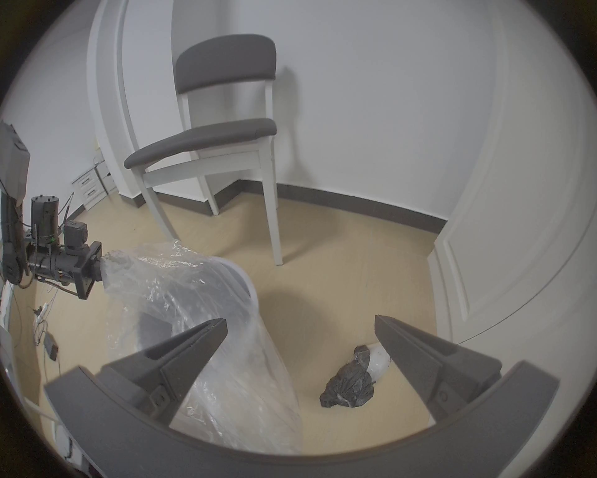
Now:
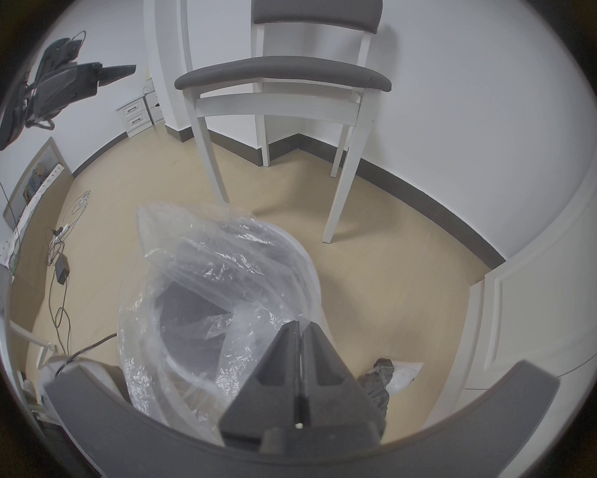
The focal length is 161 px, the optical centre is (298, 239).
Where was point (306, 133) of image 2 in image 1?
[245, 177]
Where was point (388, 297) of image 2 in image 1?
[347, 293]
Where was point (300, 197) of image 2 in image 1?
[250, 233]
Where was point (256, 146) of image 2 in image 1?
[203, 199]
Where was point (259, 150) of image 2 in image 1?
[207, 202]
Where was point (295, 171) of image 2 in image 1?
[242, 213]
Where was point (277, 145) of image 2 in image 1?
[222, 194]
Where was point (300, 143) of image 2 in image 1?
[243, 187]
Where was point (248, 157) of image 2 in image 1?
[199, 211]
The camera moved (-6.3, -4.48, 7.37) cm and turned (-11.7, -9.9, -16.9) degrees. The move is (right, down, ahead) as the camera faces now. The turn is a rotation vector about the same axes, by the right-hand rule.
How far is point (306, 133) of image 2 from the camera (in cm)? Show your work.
In image 1: (245, 177)
Lens distortion: too large to triangulate
Depth ≈ 76.1 cm
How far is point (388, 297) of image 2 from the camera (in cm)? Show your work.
In image 1: (347, 293)
Lens distortion: too large to triangulate
Depth ≈ 42.1 cm
